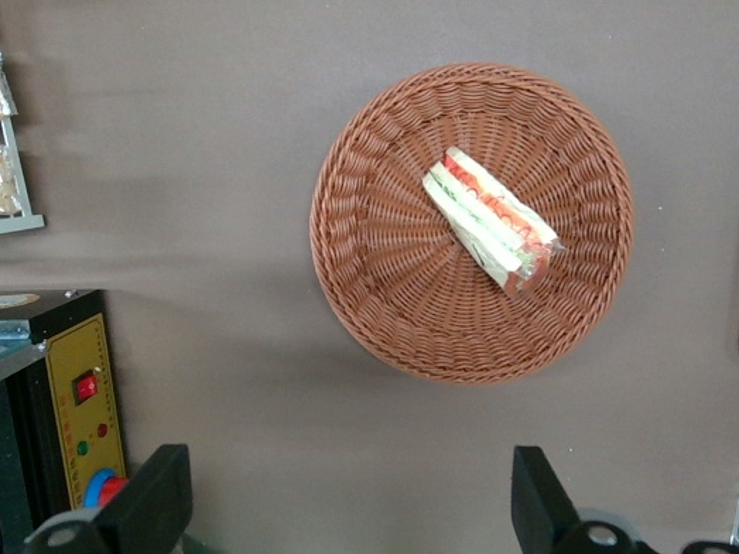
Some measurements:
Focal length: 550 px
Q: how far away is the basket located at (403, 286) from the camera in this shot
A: 55.2 cm.
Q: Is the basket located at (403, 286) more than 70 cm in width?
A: No.
